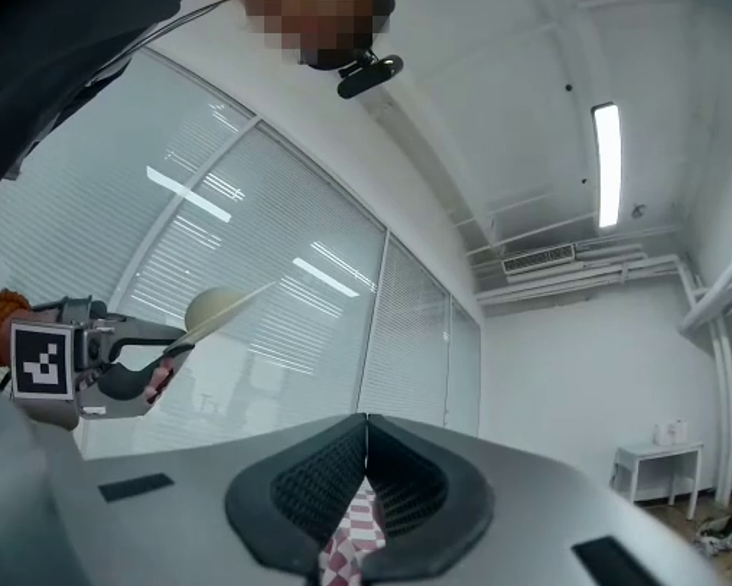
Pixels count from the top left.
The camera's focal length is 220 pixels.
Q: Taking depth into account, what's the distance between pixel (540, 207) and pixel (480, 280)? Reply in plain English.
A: Around 1.36 metres, point to point.
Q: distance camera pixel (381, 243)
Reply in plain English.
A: It's roughly 1.53 metres from the lens.
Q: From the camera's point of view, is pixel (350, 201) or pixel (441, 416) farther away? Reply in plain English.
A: Pixel (441, 416) is more distant.
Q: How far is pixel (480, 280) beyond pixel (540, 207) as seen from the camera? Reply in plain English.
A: Pixel (480, 280) is 1.01 metres farther back.
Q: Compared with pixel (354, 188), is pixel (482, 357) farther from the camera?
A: Yes.
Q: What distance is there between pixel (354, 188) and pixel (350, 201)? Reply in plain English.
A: 0.09 metres or so.
